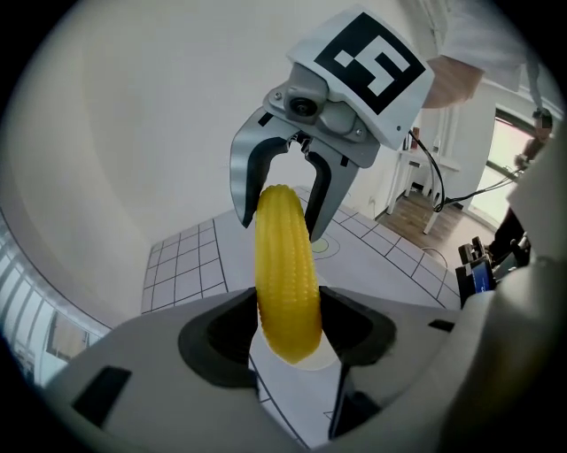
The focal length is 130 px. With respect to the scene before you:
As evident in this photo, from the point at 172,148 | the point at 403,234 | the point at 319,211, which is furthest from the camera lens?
the point at 403,234

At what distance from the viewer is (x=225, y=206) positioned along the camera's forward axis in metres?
0.425

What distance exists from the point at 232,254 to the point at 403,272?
35.9 centimetres

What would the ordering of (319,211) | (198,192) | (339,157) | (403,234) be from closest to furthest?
1. (339,157)
2. (319,211)
3. (198,192)
4. (403,234)

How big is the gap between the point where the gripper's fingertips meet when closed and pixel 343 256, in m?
0.182

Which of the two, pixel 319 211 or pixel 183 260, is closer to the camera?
pixel 319 211

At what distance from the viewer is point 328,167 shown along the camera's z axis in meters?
0.105

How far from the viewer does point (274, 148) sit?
11.1 centimetres

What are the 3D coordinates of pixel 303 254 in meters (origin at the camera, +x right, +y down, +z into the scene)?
(0.014, 0.022, 0.097)

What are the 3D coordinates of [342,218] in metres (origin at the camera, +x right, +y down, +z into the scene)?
(0.156, -0.020, 0.347)

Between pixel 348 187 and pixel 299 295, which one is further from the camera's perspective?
pixel 348 187

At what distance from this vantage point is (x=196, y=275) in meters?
0.248

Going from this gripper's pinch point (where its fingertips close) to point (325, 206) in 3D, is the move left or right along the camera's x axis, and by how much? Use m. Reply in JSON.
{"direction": "right", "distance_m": 0.029}

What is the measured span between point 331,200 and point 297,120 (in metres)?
0.072

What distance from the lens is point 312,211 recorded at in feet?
0.416

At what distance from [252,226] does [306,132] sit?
296mm

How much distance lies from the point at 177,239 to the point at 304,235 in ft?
1.398

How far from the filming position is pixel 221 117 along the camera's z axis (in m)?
0.285

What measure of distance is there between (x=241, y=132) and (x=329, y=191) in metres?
0.090

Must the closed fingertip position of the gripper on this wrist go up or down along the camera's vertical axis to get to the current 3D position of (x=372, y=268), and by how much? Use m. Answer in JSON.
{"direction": "down", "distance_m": 0.029}

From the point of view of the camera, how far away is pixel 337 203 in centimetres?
11.8

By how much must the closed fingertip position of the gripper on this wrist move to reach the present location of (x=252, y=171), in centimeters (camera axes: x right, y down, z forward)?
(-3.7, -10.2, 0.2)

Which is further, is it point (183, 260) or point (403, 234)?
point (403, 234)

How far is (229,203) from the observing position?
426 millimetres

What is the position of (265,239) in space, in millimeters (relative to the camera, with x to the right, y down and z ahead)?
(-15, 11, 102)

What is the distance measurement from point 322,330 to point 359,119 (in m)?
0.150

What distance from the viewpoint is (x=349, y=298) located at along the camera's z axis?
6.6 centimetres
